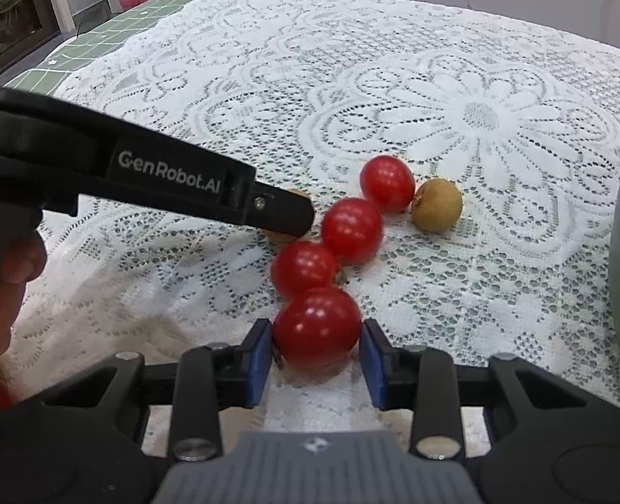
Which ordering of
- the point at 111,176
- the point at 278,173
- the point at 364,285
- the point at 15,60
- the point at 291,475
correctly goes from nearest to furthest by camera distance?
the point at 291,475 < the point at 111,176 < the point at 364,285 < the point at 278,173 < the point at 15,60

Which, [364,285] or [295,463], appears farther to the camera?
[364,285]

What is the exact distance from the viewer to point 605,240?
194 millimetres

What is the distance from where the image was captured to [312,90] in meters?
0.312

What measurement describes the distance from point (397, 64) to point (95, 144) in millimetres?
316

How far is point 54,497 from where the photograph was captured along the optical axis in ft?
0.133

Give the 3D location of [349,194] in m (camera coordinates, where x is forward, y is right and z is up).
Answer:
(0.234, 0.023, 0.032)

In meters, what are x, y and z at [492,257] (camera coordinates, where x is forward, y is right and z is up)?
(0.196, 0.092, -0.003)

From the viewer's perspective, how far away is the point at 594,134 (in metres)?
0.255

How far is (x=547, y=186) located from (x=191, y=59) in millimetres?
355

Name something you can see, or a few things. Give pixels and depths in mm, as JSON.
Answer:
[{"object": "kiwi", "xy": [437, 205], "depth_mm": 197}]

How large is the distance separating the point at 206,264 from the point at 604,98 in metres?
0.363

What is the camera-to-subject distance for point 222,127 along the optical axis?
294 mm

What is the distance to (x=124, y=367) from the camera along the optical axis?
8.5cm

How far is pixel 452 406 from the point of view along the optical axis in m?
0.071

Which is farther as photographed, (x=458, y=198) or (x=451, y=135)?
(x=451, y=135)

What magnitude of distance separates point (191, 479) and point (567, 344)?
0.570ft

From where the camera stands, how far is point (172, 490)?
0.151 feet
